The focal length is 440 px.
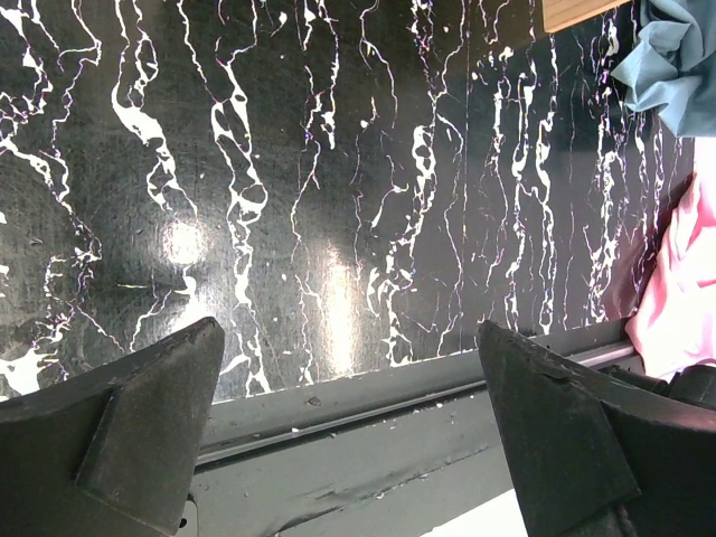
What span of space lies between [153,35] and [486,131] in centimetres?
28.7

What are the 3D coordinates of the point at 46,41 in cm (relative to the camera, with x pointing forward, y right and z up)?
(22.3, -16.2, 11.9)

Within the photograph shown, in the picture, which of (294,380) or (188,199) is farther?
(294,380)

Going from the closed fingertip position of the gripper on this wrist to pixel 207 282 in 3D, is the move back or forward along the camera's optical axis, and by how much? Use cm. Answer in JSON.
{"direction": "forward", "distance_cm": 12.8}

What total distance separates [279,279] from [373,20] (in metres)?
0.210

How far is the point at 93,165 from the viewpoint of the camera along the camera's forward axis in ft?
0.781

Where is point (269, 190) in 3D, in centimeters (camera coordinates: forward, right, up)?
(29.6, -6.1, 5.5)

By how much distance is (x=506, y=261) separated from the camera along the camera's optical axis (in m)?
0.440

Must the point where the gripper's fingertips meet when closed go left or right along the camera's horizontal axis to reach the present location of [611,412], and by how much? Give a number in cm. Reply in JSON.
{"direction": "right", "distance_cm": 4.5}

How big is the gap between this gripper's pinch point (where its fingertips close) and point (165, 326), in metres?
0.165

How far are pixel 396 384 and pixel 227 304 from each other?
0.171 metres

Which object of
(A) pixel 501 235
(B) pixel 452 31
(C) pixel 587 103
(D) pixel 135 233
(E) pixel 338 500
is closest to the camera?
(D) pixel 135 233

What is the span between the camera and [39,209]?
0.226 meters

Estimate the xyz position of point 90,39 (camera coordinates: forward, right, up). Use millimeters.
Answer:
(233, -146, 126)

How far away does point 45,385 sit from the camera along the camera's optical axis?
23.3cm

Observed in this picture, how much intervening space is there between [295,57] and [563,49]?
0.327 meters

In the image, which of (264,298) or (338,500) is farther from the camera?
(338,500)

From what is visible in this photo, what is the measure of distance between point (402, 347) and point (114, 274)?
0.734 ft

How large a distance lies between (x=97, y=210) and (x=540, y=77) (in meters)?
0.428

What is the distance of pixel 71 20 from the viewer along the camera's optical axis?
0.228 m

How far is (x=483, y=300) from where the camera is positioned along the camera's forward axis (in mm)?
424

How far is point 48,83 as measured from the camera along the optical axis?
0.224m

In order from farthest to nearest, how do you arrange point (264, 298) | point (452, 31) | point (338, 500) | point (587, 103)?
1. point (587, 103)
2. point (452, 31)
3. point (338, 500)
4. point (264, 298)

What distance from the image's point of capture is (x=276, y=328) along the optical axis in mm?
306

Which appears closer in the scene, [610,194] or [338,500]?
[338,500]

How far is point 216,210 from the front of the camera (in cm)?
27.7

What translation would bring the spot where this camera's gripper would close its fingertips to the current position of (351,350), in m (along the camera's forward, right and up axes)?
(0.194, -0.004, -0.042)
